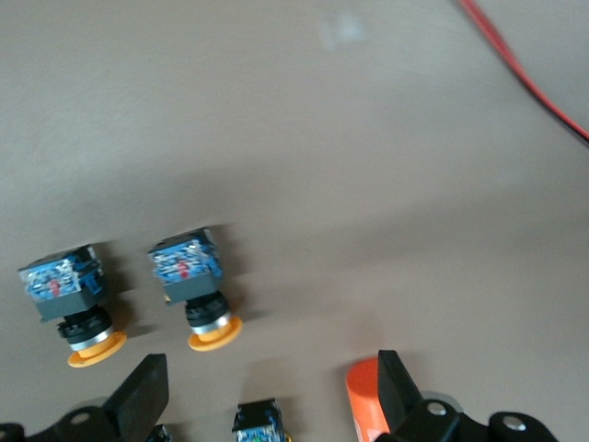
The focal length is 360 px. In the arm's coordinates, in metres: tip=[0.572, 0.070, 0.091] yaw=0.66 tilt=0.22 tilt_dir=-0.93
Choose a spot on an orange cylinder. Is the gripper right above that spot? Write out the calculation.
Orange cylinder: at (371, 425)
Going straight down, the gripper lands at: (283, 268)
Offset right in the image ≈ 0.061 m
Offset up in the image ≈ -0.104 m
Image right, in the arm's axes = (cos(yaw), sin(yaw)) = (cos(0.66), sin(0.66)) = (0.790, 0.613)
Image up, in the arm's axes = (-sin(yaw), cos(yaw)) = (-0.613, 0.790)
Move = offset right * image right + offset up * image up = 0.061 * (0.790, 0.613) + (-0.104) * (-0.613, 0.790) = (0.112, -0.045) m
New position = tip + move = (0.572, 0.070) + (0.112, -0.045) = (0.684, 0.025) m
Distance to move = sqrt(0.112^2 + (-0.045)^2) = 0.121 m
Lined up (within 0.02 m)? 0.121 >= 0.02, so no
